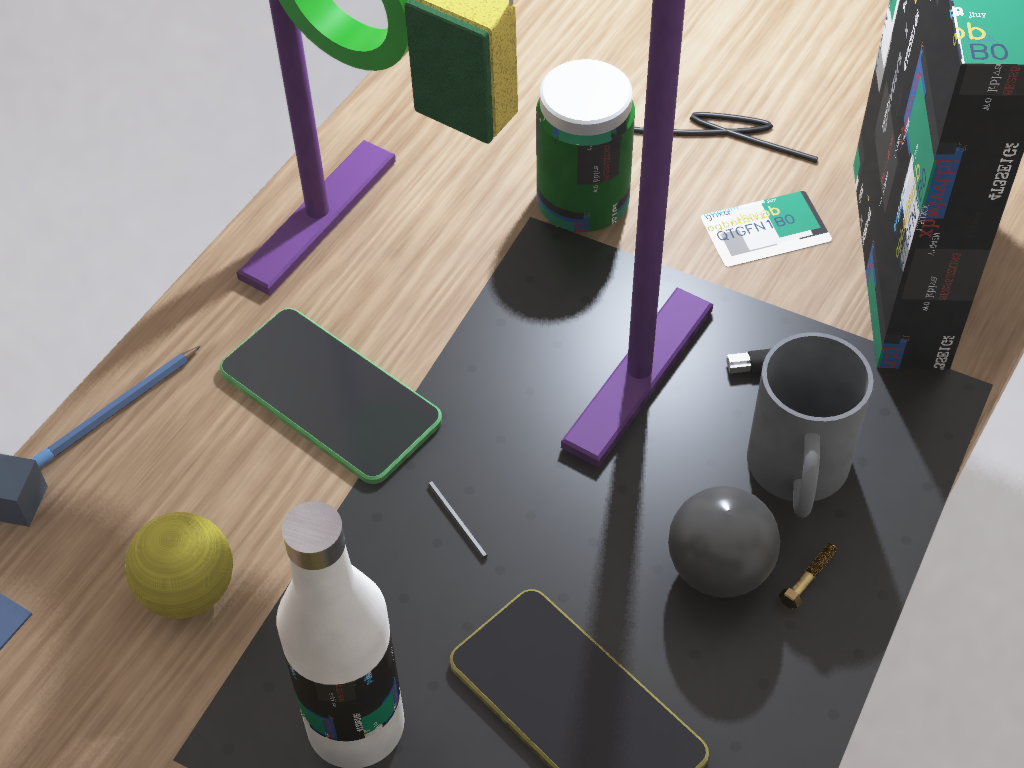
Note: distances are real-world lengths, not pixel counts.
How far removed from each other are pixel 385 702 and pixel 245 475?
236mm

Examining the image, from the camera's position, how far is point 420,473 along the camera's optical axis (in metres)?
1.10

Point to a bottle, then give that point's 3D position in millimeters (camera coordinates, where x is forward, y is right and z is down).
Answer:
(337, 644), at (855, -92, 138)

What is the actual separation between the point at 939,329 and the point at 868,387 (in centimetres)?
11.7

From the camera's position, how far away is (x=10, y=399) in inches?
89.47

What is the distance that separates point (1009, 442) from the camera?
220.3 centimetres

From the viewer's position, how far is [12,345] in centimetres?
232.9

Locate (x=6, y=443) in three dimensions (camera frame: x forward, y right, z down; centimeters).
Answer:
(222.8, -69.5, 8.2)

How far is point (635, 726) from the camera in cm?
97.9

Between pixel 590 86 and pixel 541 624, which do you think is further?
pixel 590 86

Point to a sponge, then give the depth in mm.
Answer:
[464, 63], 948 mm

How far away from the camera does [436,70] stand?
0.97 metres

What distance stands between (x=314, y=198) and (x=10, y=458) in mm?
294

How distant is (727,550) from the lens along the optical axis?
988 millimetres

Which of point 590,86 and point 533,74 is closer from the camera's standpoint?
point 590,86

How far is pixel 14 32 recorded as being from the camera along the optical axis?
2721mm

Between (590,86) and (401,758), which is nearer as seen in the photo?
(401,758)

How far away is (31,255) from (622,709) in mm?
1690

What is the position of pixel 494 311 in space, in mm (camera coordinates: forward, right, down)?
(1180, -13, -53)
